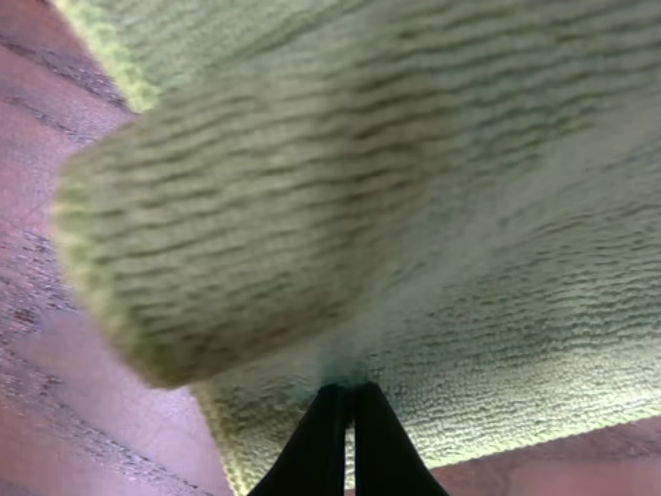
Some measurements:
The spot at column 282, row 463 and the spot at column 598, row 350: which is further from the camera? The spot at column 598, row 350.
Next, the distance between the spot at column 333, row 51 and the spot at column 522, row 185. 4.4 cm.
the depth at the spot at column 132, row 409? 9.3 cm.
If I'm looking through this camera, how far away is the spot at column 333, row 51? 7.5 cm.
the depth at the spot at column 522, row 185? 8.7 cm.
